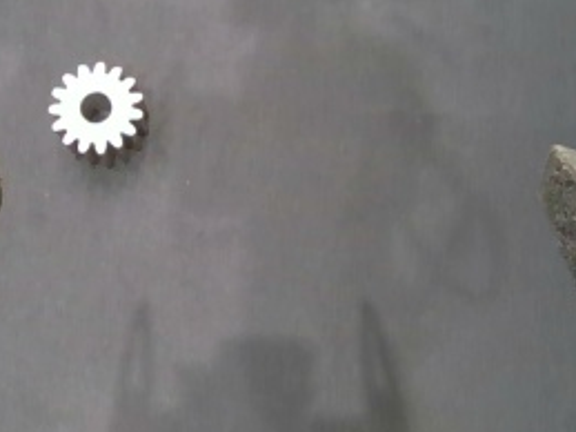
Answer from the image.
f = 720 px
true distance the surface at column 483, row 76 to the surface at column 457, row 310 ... 11.1 centimeters
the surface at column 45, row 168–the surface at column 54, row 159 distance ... 0.6 centimeters
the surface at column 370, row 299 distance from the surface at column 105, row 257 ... 12.2 centimeters
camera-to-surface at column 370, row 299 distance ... 33.4 centimeters
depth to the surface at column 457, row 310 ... 33.6 centimeters
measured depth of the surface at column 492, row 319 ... 33.7 centimeters
